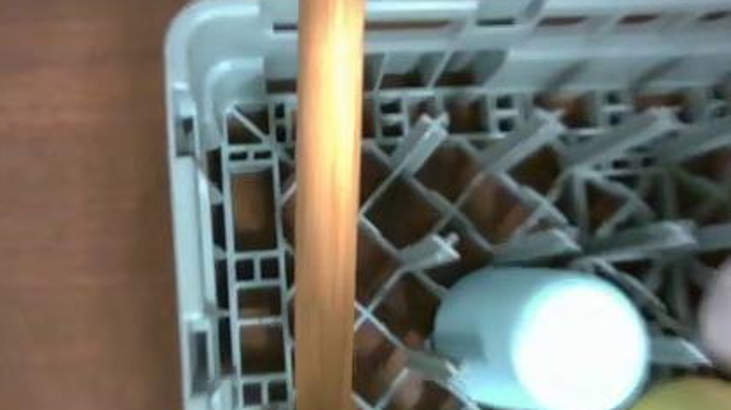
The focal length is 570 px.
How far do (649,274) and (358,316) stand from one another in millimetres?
168

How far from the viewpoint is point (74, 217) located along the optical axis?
31.7 centimetres

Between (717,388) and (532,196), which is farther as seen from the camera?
(532,196)

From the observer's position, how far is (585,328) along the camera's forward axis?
0.231 meters

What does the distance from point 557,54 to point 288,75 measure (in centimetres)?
14.3

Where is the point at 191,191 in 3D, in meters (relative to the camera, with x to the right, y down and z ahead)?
(-0.071, -0.006, 0.227)

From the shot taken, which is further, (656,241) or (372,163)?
(372,163)

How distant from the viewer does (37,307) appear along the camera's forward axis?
304 mm

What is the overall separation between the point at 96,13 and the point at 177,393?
0.768 feet

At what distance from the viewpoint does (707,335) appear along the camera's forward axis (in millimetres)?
301

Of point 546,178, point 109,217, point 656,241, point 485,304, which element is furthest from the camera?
point 546,178

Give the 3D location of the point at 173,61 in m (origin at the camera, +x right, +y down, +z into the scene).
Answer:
(-0.081, -0.060, 0.238)

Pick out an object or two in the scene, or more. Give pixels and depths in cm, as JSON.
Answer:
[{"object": "rack", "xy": [187, 196], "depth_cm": 22.6}, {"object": "chopstick", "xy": [330, 196], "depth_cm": 7.1}, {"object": "light-blue cup", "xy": [546, 339], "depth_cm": 22.8}]

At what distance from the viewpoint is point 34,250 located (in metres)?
0.310

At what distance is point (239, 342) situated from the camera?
301 millimetres

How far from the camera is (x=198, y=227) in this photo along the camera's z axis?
22.8cm

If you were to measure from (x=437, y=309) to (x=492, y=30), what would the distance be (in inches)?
5.99

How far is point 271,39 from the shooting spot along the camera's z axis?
26.5 cm
